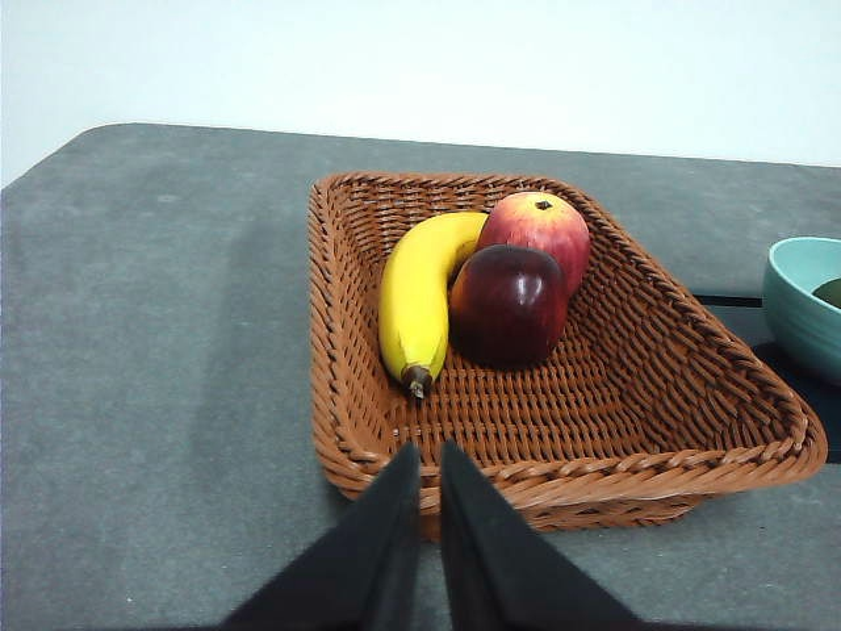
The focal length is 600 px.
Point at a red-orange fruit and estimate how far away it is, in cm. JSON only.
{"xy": [538, 232], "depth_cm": 34.2}
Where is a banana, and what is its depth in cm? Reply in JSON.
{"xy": [423, 292], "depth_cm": 31.8}
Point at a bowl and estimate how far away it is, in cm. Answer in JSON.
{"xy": [803, 305], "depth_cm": 33.3}
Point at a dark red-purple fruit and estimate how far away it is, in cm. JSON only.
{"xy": [507, 303], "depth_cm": 30.3}
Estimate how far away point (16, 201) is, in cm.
47.3
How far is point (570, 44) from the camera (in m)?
0.659
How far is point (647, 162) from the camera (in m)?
0.720
